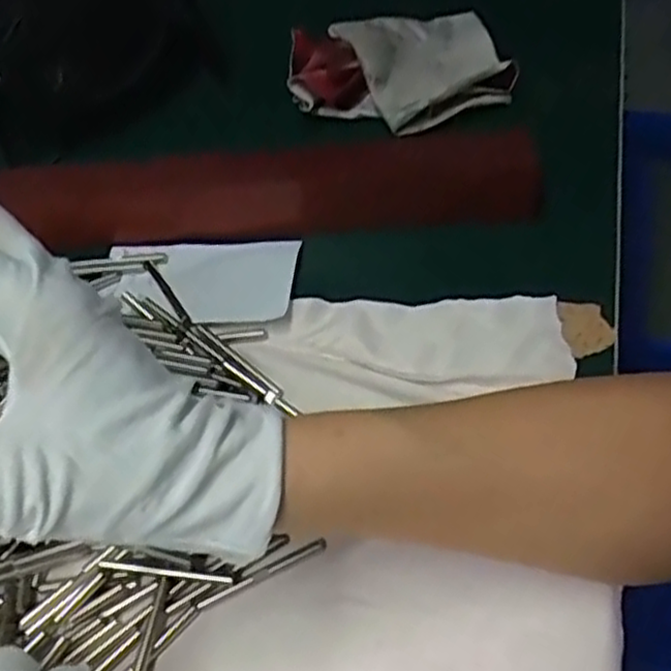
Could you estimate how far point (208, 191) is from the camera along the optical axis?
40.7cm

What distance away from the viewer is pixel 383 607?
0.969 feet

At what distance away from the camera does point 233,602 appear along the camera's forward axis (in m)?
0.30

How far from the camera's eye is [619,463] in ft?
0.84

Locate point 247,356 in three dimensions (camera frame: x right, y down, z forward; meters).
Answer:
(-0.041, 0.010, 0.359)

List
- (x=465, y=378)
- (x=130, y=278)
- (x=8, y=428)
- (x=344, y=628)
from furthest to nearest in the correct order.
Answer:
(x=130, y=278)
(x=465, y=378)
(x=344, y=628)
(x=8, y=428)

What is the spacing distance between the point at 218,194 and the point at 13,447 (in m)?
0.23

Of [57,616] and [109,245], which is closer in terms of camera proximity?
[57,616]

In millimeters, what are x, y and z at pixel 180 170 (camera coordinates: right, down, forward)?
(-82, -88, 414)

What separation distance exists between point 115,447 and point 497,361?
18.9 cm

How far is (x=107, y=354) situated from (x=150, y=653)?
0.14 meters

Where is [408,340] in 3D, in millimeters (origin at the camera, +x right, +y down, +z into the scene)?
(34, 2, 360)

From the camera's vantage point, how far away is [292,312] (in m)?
0.37

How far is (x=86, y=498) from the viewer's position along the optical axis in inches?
8.09

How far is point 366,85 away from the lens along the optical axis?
44.2cm

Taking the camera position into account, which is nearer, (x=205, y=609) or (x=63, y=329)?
(x=63, y=329)

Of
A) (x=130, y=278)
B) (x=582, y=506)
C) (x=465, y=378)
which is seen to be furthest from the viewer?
(x=130, y=278)

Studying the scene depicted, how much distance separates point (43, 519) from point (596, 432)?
17.3 cm

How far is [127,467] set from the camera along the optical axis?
0.21m

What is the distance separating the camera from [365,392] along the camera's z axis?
0.34 m

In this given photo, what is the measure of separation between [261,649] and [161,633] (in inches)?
1.54

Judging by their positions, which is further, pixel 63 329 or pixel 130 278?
pixel 130 278

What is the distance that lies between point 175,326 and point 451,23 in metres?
0.27
